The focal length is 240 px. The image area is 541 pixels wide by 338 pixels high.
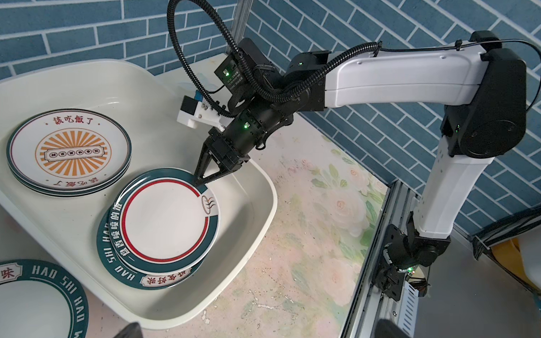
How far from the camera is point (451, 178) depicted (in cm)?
38.7

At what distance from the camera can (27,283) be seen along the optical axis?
0.300 m

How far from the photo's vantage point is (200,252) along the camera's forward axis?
1.308 ft

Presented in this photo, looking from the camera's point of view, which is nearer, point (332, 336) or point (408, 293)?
point (332, 336)

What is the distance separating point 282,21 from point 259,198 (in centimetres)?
58.9

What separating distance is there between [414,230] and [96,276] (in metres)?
0.578

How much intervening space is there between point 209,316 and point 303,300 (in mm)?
182

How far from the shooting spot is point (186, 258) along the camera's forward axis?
38.7cm

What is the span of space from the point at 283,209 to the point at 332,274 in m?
0.172

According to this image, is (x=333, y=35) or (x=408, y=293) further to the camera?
(x=333, y=35)

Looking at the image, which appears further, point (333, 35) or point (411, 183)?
point (411, 183)

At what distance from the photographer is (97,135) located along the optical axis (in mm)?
456

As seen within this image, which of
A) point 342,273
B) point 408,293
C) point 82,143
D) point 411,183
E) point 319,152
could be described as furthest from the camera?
point 411,183

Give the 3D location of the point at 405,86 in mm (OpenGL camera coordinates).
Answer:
(167, 94, -320)

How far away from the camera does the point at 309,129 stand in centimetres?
80.2

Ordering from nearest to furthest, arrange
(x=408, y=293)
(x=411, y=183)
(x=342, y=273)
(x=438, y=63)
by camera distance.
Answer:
(x=438, y=63) < (x=342, y=273) < (x=408, y=293) < (x=411, y=183)

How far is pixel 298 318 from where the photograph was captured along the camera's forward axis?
1.404 feet

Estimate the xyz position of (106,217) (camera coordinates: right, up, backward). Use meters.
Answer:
(-0.269, -0.074, -0.372)

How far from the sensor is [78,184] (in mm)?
388

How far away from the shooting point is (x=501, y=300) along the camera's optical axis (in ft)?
2.243

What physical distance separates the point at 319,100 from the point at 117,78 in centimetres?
43.5

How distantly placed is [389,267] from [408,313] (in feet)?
0.316

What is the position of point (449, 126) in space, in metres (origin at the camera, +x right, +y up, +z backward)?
(0.254, 0.054, -0.365)
